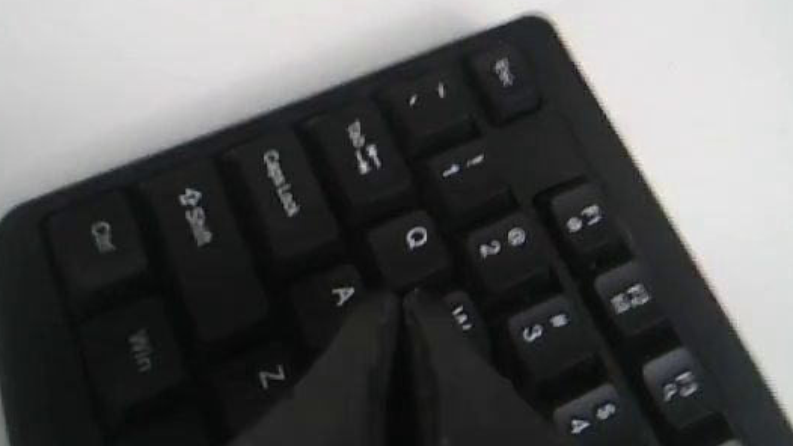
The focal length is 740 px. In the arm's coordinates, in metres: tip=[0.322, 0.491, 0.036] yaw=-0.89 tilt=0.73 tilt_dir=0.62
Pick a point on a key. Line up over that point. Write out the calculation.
Key: pixel (342, 294)
Going straight down, the gripper lands at: (379, 405)
Error right in the picture ≈ -0.009 m
Error up in the picture ≈ 0.020 m
Picture right, in the arm's axes = (cos(yaw), sin(yaw)) = (cos(-0.89), sin(-0.89)) = (0.629, -0.777)
Picture up, in the arm's axes = (-sin(yaw), cos(yaw)) = (0.777, 0.629)
Move = error right × picture right + error up × picture up = -0.009 × (0.629, -0.777) + 0.020 × (0.777, 0.629) = (0.010, 0.020) m
New position = tip + move = (0.322, 0.491) + (0.010, 0.020) = (0.332, 0.511) m
Length of the move = √(0.010² + 0.020²) = 0.022 m
Lined up to begin with (within 0.02 m)? 0.022 ≥ 0.02, so no
